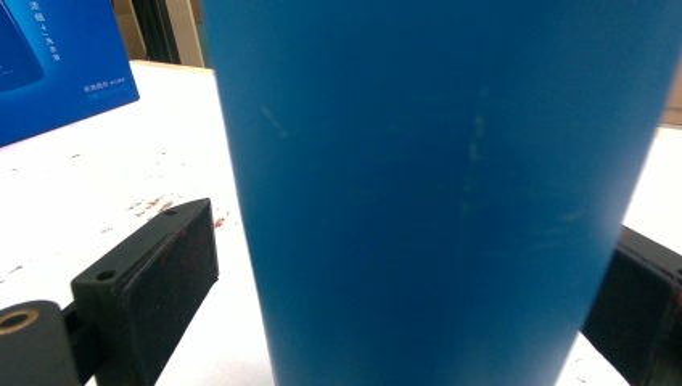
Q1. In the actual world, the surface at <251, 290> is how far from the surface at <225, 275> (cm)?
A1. 1.8

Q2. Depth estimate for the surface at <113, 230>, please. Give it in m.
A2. 0.214

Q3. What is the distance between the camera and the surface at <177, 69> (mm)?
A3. 561

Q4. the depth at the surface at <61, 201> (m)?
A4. 0.242

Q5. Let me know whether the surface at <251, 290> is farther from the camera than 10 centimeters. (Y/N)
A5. Y

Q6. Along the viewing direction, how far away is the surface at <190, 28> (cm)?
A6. 206.4

